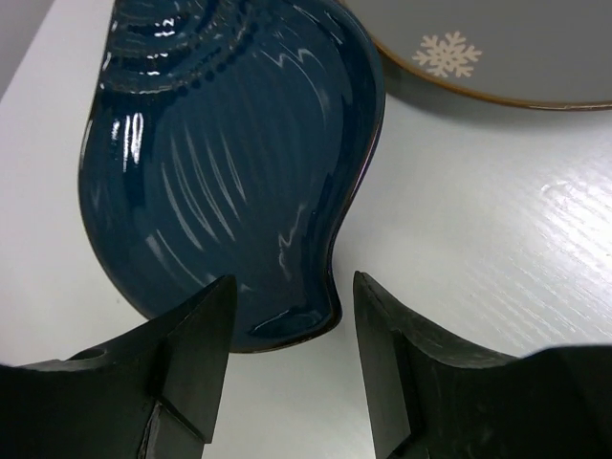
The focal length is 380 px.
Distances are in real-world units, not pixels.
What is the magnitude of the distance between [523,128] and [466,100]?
0.085 ft

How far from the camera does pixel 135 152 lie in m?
0.20

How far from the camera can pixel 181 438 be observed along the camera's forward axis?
0.08 metres

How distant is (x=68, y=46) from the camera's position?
243mm

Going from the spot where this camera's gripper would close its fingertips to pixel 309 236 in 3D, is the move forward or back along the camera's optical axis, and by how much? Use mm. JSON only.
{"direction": "forward", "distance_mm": 24}

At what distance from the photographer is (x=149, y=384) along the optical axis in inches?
2.67

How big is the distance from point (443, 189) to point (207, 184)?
0.371 feet

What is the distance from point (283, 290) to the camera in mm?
175

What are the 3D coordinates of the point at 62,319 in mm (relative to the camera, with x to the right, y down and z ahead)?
(-156, 56, 237)

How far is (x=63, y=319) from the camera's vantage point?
23.7cm

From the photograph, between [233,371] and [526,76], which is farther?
[233,371]

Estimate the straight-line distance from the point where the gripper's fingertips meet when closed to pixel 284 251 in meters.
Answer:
0.03

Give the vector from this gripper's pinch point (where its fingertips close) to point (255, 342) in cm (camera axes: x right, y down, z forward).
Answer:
(-1.9, 3.1, 2.4)

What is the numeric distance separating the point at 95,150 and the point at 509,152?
0.659 feet

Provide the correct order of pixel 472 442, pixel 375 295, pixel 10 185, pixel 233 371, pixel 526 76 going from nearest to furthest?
pixel 472 442, pixel 375 295, pixel 526 76, pixel 233 371, pixel 10 185

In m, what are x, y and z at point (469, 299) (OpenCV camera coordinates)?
(0.068, 0.028, 0.159)

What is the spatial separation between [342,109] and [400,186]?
43 mm

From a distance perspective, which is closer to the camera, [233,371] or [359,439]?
[359,439]

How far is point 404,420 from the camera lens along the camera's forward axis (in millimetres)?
67

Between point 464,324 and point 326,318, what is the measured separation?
0.06 meters

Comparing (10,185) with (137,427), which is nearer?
(137,427)

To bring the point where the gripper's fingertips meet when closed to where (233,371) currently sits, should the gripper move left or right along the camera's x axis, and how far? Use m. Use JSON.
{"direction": "left", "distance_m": 0.033}

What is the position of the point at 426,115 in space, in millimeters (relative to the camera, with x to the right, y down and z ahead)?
(53, -52, 167)

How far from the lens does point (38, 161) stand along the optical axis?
24.9 centimetres

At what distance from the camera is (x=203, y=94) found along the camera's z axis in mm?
196

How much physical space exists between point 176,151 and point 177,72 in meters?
0.04

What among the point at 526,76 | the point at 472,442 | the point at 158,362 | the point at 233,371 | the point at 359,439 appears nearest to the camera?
the point at 472,442
